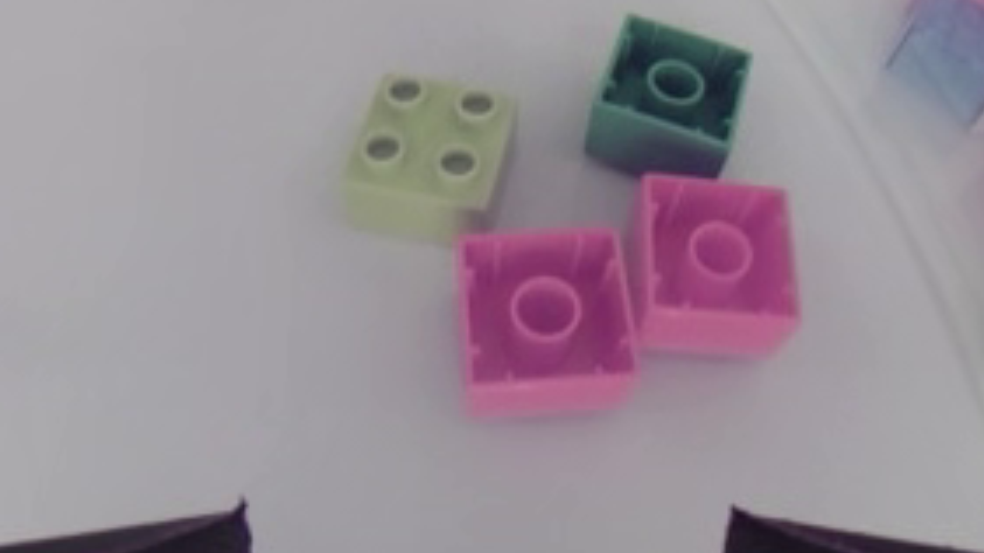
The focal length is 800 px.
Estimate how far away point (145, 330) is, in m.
0.166
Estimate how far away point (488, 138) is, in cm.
16.5
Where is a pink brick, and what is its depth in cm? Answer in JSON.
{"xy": [548, 348], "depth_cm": 14.5}
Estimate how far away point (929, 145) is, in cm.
19.3
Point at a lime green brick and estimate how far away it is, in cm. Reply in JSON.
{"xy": [425, 173], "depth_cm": 16.1}
